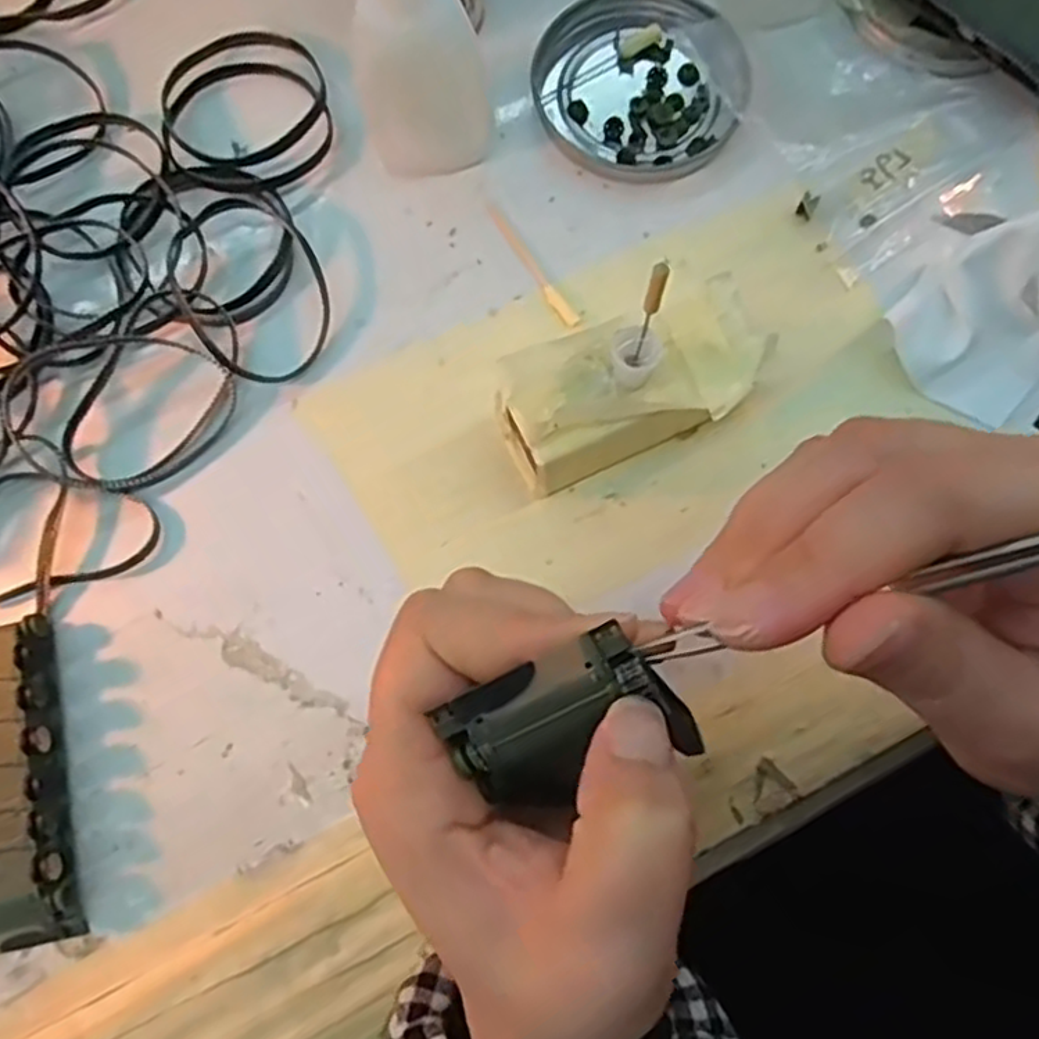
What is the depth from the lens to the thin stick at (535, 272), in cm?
30.3
